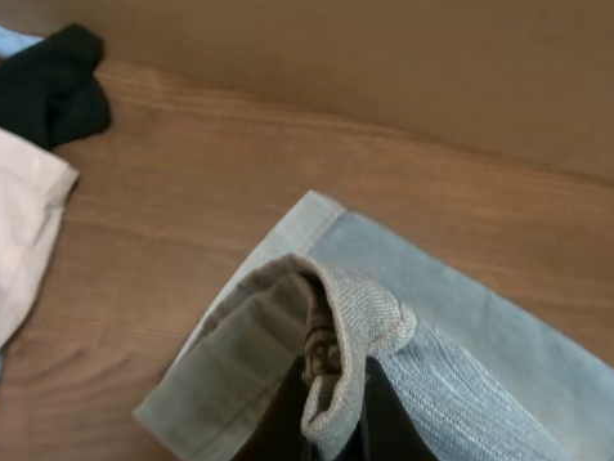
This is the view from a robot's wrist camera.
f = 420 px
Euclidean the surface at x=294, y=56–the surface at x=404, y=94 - 105 millimeters
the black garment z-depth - 341 millimeters
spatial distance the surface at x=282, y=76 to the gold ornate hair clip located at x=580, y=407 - Not in view
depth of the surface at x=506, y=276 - 374 millimeters
